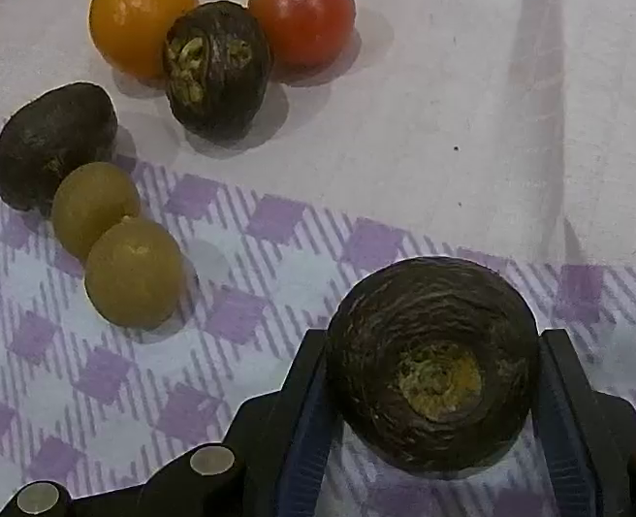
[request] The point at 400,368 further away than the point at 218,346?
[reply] no
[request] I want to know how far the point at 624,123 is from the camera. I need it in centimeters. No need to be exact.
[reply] 14 cm
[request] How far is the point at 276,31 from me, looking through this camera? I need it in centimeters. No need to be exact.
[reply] 15 cm
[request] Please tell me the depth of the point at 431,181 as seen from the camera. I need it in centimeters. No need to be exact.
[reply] 14 cm
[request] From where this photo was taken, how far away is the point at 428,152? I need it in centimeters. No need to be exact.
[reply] 15 cm
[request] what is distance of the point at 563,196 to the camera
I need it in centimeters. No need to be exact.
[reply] 13 cm
